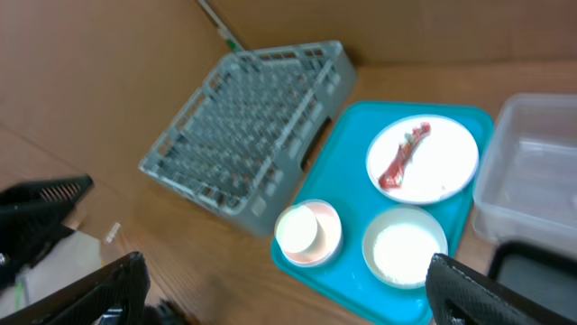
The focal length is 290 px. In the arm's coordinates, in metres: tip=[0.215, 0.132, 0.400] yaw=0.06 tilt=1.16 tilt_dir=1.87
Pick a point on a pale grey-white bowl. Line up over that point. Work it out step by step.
Pale grey-white bowl: pixel (406, 213)
Spot straight below the gripper: below the image
Error right in the image ~ 0.018 m
Error up in the image ~ 0.193 m
Image right, in the arm's axes = (cos(yaw), sin(yaw)) = (cos(0.06), sin(0.06)) = (0.998, 0.060)
Image up, in the arm's axes = (-sin(yaw), cos(yaw)) = (-0.060, 0.998)
Move = error right * image right + error up * image up = 0.018 * (0.998, 0.060) + 0.193 * (-0.060, 0.998) = (0.006, 0.194) m
Goal = tip + move = (0.215, 0.132) + (0.006, 0.194) = (0.221, 0.326) m
Distance to move = sqrt(0.006**2 + 0.194**2) = 0.194 m
Already lined up (within 0.02 m)? 0.194 >= 0.02, so no
